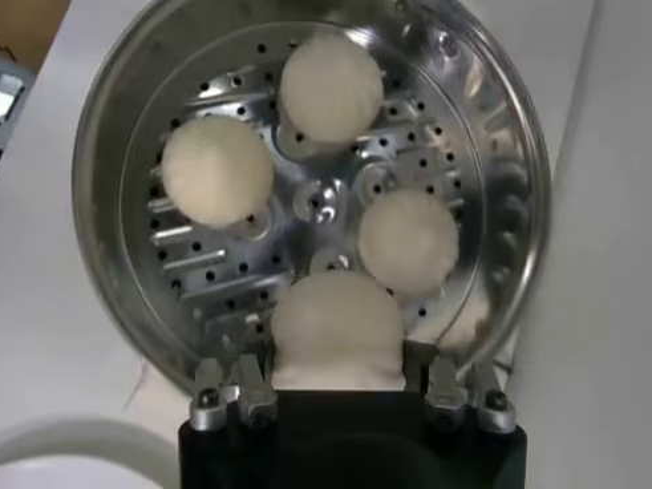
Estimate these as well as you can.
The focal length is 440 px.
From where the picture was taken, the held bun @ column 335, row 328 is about 23.1 centimeters away.
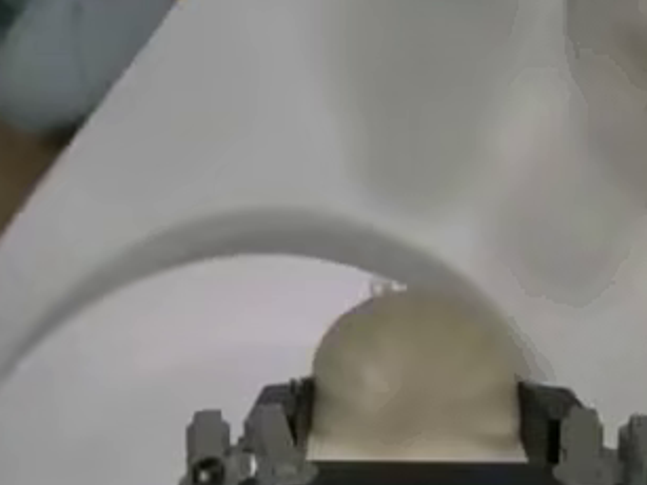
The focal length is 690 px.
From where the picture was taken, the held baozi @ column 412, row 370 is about 22.9 centimeters away.
